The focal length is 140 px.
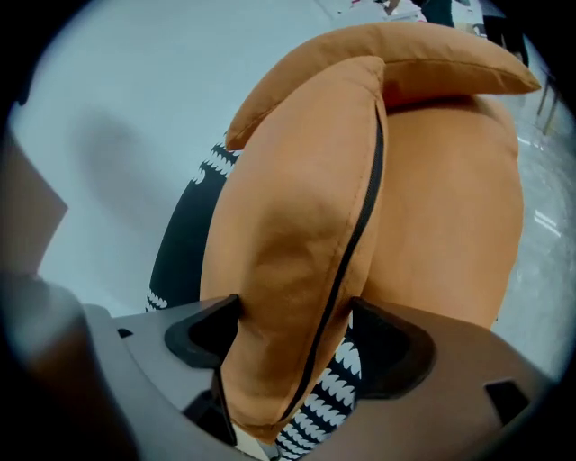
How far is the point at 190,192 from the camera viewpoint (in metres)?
0.35

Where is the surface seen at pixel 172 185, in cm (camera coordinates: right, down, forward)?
(-37.3, -14.5, 34.1)

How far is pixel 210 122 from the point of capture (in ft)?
1.09

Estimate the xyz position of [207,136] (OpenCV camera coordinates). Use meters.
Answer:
(-0.268, -0.309, 0.348)

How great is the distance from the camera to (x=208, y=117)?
32.4cm

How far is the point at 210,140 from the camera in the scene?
0.36 meters

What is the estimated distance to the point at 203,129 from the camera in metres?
0.33

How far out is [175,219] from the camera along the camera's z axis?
0.34 meters

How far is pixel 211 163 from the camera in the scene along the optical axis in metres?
0.35

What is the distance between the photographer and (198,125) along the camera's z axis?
319 mm

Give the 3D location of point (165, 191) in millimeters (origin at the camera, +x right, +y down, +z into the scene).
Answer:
(-395, -128, 332)

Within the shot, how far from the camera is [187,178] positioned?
1.187 ft
